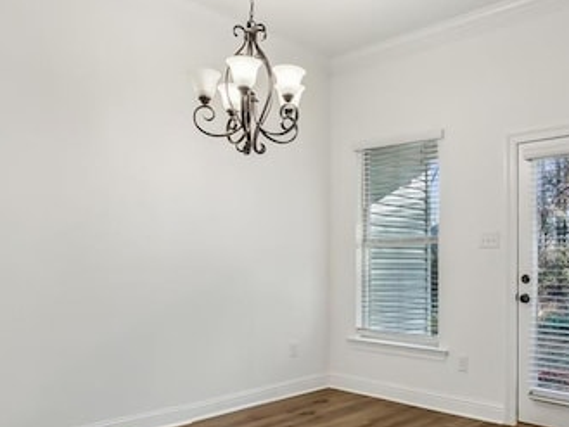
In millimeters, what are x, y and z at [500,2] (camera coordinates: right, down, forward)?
(1579, -1531, 3966)

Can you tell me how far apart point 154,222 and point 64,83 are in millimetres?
1018

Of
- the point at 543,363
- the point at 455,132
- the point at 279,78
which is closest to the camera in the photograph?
the point at 279,78

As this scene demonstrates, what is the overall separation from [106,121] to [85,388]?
172cm

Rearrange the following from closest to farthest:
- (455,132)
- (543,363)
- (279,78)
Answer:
1. (279,78)
2. (543,363)
3. (455,132)

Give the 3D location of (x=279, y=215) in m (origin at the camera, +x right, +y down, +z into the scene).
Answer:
(-0.02, 0.02, 4.86)

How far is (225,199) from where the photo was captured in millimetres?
4513

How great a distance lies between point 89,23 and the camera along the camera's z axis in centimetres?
388

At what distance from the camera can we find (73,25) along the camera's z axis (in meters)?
3.82

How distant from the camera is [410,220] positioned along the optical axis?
4638mm

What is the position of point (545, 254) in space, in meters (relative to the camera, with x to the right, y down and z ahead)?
(1.84, 0.29, 3.66)

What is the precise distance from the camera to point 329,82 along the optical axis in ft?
17.6

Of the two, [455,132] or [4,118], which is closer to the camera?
[4,118]

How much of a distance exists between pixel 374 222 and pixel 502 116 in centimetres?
149

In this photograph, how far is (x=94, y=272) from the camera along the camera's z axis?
3790 millimetres

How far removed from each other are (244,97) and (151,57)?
1467 mm

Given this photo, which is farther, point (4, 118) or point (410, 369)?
point (410, 369)

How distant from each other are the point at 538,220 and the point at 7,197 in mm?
3366

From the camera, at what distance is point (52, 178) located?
12.0ft

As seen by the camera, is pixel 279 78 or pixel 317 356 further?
pixel 317 356

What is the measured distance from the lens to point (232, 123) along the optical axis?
3.41 meters

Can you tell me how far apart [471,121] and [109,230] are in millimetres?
2729

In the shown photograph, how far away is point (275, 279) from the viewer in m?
4.78
